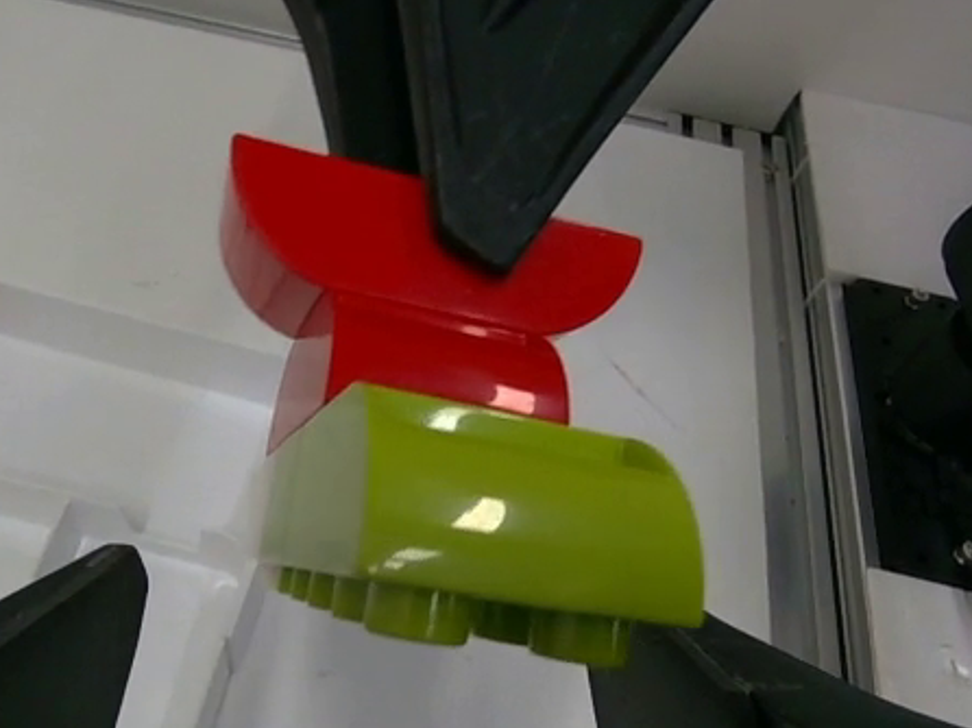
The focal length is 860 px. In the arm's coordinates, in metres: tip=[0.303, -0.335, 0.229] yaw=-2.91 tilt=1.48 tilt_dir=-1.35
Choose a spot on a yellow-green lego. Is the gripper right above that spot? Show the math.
Yellow-green lego: pixel (482, 526)
Going straight down, the gripper lands at: (350, 574)
Gap right in the picture: about 0.009 m
Gap up in the picture: about -0.033 m, ignoring height (the point only appears above the landing spot because of the viewpoint)
Picture right, in the arm's axes = (cos(yaw), sin(yaw)) = (cos(-2.91), sin(-2.91)) = (-0.973, -0.230)
Picture up, in the arm's axes = (-sin(yaw), cos(yaw)) = (0.230, -0.973)
Move = gap right * picture right + gap up * picture up = 0.009 * (-0.973, -0.230) + (-0.033) * (0.230, -0.973) = (-0.016, 0.030) m
Target = tip + move = (0.303, -0.335) + (-0.016, 0.030) = (0.287, -0.305) m
Length of the move = sqrt((-0.016)^2 + 0.030^2) = 0.034 m
Lined up (within 0.02 m)? 0.034 >= 0.02, so no
